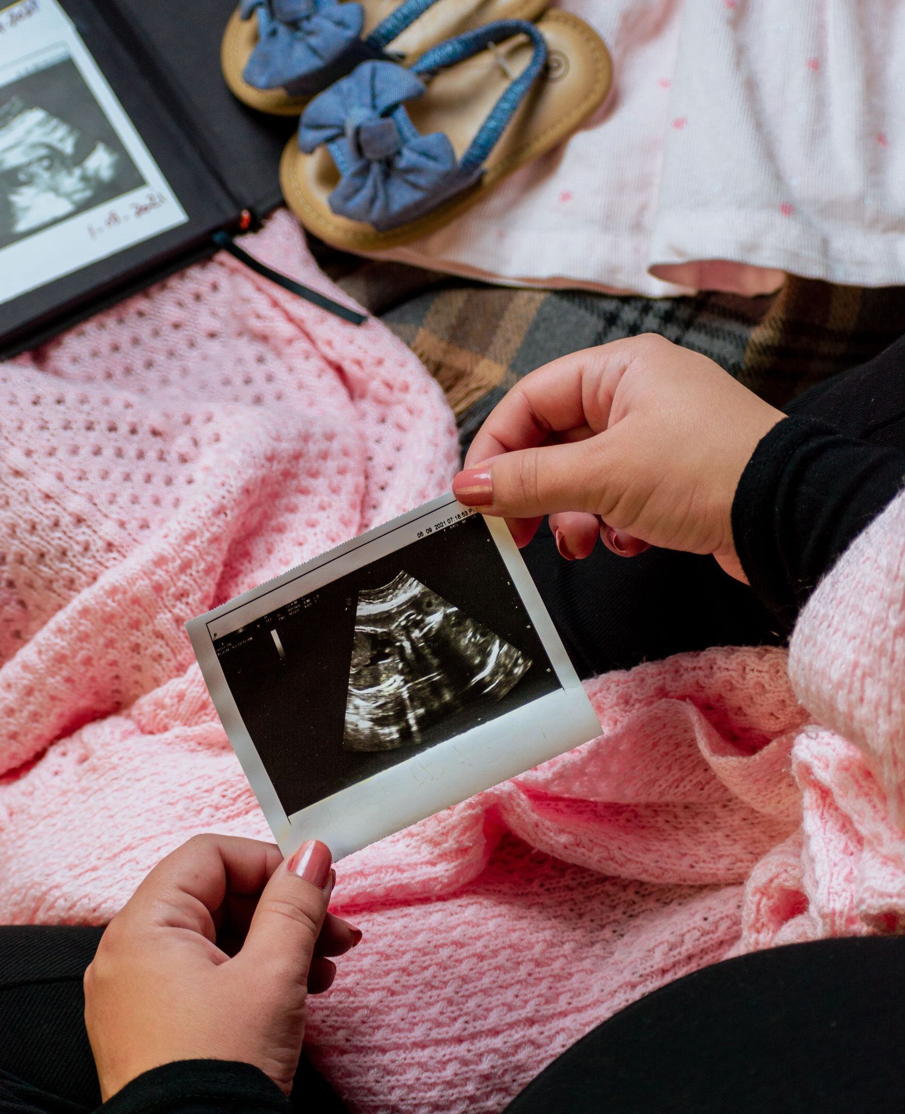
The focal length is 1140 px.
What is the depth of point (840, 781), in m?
0.225
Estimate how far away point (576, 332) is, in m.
0.364
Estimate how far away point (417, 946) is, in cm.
27.1
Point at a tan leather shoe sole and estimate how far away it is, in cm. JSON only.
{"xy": [462, 123], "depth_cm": 36.8}
